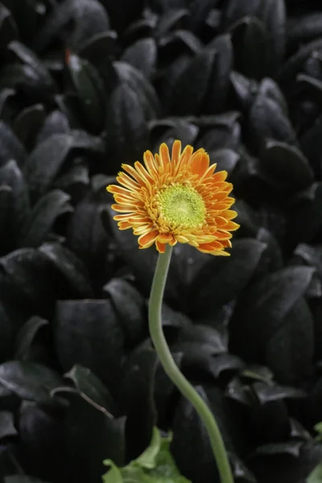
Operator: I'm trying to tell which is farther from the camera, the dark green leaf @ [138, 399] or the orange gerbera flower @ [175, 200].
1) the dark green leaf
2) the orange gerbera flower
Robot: 1) the dark green leaf
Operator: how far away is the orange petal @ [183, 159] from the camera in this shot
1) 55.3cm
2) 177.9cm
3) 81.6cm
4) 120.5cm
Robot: 1) 55.3cm
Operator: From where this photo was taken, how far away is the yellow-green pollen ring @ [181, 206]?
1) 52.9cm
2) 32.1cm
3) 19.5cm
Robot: 1) 52.9cm
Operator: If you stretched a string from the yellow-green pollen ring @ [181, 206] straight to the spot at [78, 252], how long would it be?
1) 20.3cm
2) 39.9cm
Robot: 2) 39.9cm
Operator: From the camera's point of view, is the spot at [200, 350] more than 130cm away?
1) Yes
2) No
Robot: 2) No
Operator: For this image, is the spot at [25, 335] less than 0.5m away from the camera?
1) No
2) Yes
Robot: 1) No
